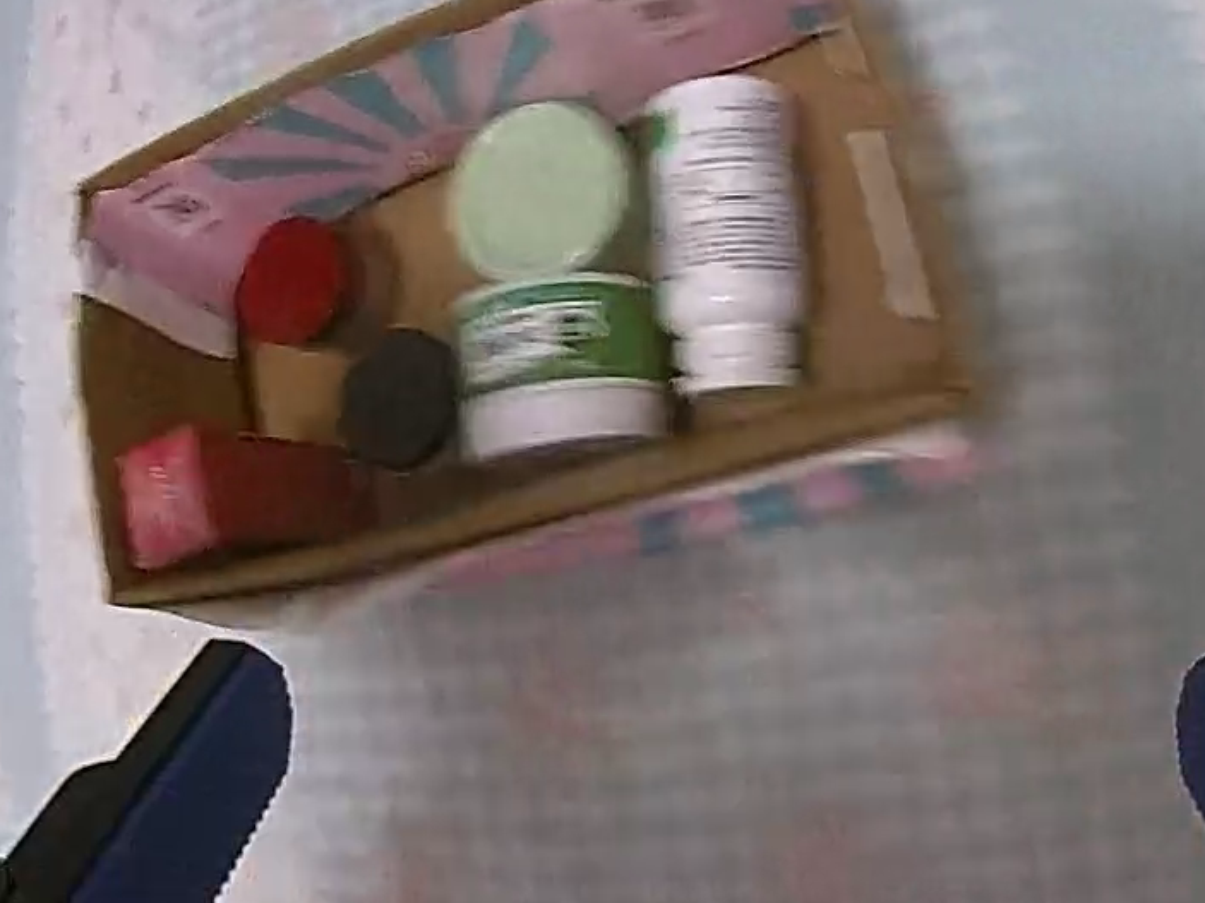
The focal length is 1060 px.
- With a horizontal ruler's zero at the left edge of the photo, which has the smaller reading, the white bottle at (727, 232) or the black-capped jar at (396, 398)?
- The black-capped jar
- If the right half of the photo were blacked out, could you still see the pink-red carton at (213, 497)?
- Yes
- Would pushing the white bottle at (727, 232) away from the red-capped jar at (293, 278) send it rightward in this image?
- Yes
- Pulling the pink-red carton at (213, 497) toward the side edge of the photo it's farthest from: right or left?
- Right
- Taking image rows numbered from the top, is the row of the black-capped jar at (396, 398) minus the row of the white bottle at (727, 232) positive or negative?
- Positive
